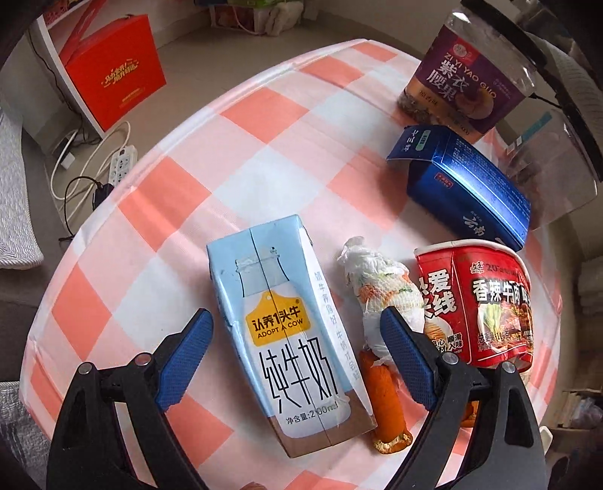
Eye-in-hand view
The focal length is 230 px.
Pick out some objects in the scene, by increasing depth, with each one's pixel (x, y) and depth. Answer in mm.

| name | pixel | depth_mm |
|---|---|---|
| blue milk carton | [293, 346] | 99 |
| orange carrot | [391, 435] | 103 |
| white plastic wrapped food | [378, 282] | 119 |
| blue box | [448, 176] | 129 |
| white power strip | [122, 161] | 398 |

